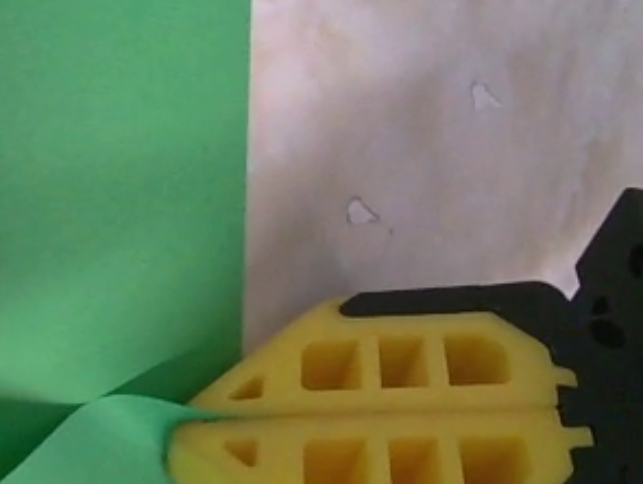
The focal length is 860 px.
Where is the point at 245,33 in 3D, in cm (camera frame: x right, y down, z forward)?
(-1.3, -3.5, 14.3)

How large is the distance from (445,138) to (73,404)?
0.363 feet

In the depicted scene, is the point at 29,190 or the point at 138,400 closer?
the point at 29,190

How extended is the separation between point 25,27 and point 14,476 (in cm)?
6.5

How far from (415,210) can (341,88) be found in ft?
0.141

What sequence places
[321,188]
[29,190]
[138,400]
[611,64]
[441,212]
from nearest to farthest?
[29,190]
[138,400]
[321,188]
[441,212]
[611,64]

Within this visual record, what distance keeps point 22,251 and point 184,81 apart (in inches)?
1.48

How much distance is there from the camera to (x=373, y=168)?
0.598 feet

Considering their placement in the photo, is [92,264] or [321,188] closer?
[92,264]

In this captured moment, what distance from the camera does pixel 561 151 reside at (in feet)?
0.843

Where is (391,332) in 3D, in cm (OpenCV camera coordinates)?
(1.2, 1.6, 15.0)

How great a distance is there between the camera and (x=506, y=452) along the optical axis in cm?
13.3

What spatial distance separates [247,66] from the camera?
0.478ft

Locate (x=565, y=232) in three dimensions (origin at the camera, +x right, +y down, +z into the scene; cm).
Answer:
(7.5, -0.3, 27.3)

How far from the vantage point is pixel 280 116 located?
155 mm

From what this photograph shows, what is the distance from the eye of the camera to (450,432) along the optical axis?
0.437 ft

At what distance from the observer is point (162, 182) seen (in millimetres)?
136

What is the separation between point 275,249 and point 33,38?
0.215 feet

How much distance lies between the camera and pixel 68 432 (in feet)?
0.429

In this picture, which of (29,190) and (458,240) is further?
(458,240)

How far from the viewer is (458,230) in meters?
0.218

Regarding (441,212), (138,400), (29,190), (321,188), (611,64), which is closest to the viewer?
(29,190)

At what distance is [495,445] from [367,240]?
0.210 ft
